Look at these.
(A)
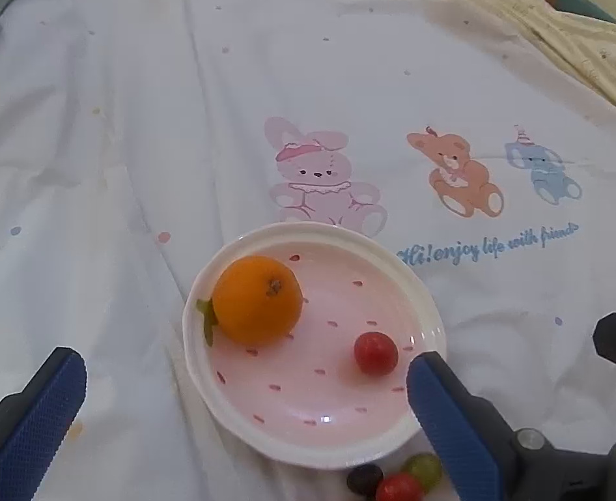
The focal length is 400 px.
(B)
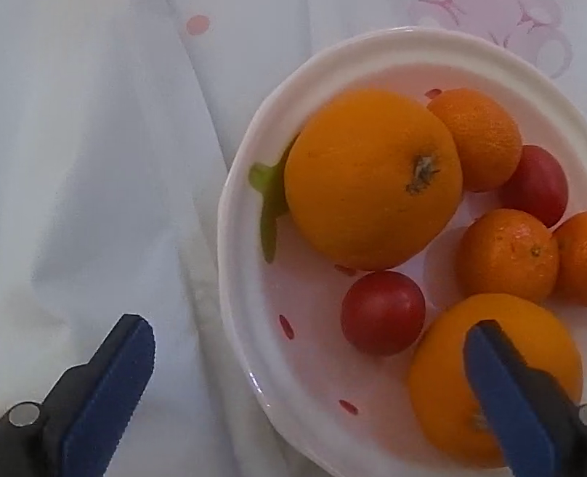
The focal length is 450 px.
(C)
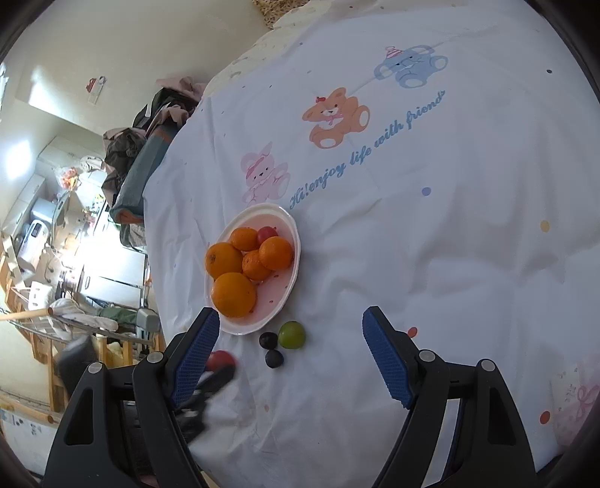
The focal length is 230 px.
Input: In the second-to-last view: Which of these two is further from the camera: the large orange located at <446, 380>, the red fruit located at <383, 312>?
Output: the red fruit
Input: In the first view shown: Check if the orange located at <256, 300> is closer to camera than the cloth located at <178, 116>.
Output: yes
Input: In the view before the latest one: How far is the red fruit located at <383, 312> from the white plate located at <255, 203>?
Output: 58 mm
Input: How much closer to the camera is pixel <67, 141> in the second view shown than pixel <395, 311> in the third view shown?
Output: 50 mm
